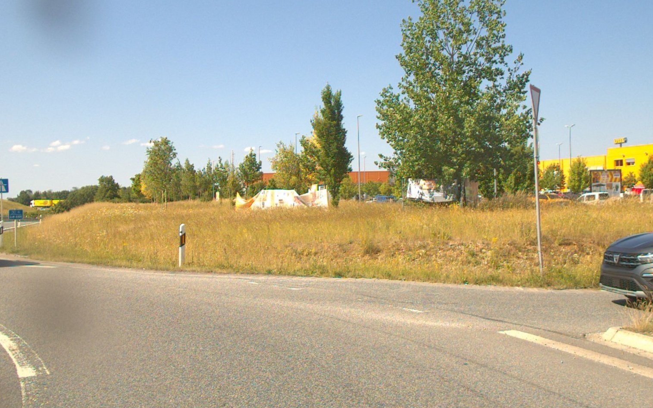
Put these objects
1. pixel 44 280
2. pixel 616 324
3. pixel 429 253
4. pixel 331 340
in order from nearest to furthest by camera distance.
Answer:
pixel 331 340 < pixel 616 324 < pixel 44 280 < pixel 429 253

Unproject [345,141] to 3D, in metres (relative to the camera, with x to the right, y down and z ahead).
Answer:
(1.00, -3.18, 37.23)

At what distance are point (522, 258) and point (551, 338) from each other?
31.1 feet

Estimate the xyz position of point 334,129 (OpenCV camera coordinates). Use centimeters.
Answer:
(46, -382, 3739)

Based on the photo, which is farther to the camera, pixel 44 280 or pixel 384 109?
pixel 384 109

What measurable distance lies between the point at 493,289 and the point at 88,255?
38.1 ft

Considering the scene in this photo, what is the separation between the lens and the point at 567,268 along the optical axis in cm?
1592

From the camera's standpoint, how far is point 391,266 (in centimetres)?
1442

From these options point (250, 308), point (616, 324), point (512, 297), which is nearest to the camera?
point (616, 324)

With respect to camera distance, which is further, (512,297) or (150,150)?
(150,150)

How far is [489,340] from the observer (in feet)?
24.1

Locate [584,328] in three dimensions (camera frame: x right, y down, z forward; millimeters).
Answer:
(2992, 1372, 8173)

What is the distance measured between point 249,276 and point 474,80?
20234 mm

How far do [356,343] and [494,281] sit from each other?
269 inches

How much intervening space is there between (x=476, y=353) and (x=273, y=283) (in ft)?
20.0

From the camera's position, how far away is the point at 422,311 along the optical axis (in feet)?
30.4

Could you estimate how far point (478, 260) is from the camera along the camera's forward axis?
53.7 ft

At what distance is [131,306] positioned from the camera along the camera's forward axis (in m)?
9.73

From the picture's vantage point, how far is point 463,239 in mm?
17350

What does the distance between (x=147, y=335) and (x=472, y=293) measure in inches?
213

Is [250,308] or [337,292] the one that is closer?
[250,308]

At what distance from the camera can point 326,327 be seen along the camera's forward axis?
8.22m

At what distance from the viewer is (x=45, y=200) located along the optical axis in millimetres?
26083
